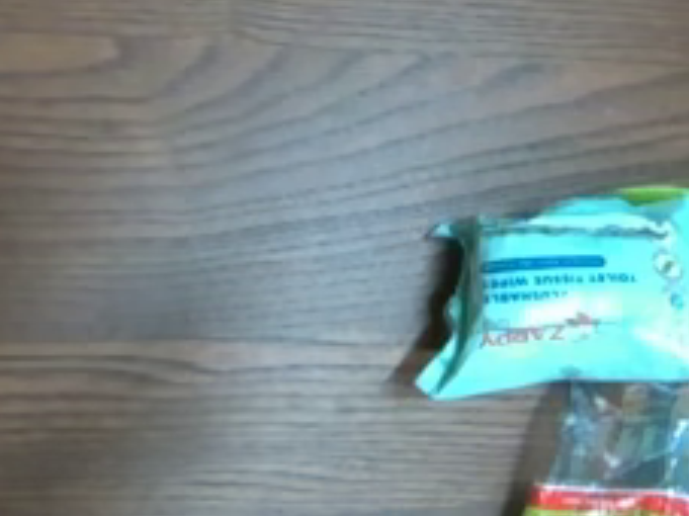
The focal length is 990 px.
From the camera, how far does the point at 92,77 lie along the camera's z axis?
403 mm

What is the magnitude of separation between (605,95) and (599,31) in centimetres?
3.0

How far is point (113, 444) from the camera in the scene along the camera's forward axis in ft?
1.310

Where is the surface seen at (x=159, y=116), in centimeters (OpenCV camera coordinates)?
(-7.6, -5.9, 40.7)

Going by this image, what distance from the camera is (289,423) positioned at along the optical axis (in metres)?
0.413

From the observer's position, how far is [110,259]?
401 millimetres

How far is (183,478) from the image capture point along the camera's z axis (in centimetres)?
40.4

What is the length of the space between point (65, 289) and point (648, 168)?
0.857 feet

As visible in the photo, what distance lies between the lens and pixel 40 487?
394 millimetres

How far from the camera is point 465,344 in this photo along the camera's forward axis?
0.395 metres

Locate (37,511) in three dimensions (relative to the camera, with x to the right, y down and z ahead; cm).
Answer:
(-11.7, 9.6, 39.3)

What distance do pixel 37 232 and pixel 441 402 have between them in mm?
180

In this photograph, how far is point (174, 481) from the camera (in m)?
0.403

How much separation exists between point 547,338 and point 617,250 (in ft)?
0.149

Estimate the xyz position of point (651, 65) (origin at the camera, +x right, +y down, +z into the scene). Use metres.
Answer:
(0.145, -0.091, 0.452)

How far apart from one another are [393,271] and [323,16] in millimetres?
114

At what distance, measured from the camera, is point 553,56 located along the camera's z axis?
44.2 centimetres

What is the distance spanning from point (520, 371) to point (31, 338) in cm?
19.2
